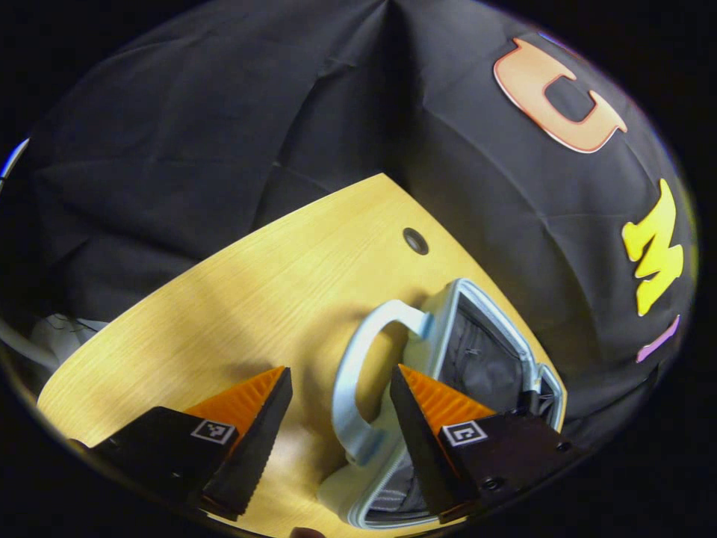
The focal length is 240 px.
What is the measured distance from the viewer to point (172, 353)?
9.8cm

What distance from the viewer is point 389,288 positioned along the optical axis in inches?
9.74

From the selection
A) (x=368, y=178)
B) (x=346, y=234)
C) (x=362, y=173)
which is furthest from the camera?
(x=362, y=173)

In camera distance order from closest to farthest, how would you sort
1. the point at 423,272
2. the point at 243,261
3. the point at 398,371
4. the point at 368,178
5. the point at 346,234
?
1. the point at 398,371
2. the point at 243,261
3. the point at 346,234
4. the point at 423,272
5. the point at 368,178

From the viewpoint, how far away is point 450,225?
0.442m

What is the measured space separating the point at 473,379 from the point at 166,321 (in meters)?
0.262

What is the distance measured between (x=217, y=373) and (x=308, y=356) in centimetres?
6.5

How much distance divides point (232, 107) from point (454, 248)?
51.0cm

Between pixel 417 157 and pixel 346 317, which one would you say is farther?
pixel 417 157

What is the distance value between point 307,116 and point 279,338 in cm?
47.8

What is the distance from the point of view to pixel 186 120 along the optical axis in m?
0.250

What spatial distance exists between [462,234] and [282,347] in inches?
16.41

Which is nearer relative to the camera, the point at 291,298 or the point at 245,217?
the point at 291,298

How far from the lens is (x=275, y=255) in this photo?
0.608 ft

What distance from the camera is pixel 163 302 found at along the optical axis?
4.32 inches

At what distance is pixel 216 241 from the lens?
0.481 meters

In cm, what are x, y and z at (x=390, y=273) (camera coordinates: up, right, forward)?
(-0.5, 3.6, 26.4)

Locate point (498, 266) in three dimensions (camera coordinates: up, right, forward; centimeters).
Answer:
(0.7, 29.6, 43.9)

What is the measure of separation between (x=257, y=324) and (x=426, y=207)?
0.405 m

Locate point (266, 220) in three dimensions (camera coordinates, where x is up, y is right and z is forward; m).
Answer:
(0.141, -0.231, 0.553)

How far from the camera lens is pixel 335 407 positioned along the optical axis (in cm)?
10.3

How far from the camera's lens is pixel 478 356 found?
212 millimetres
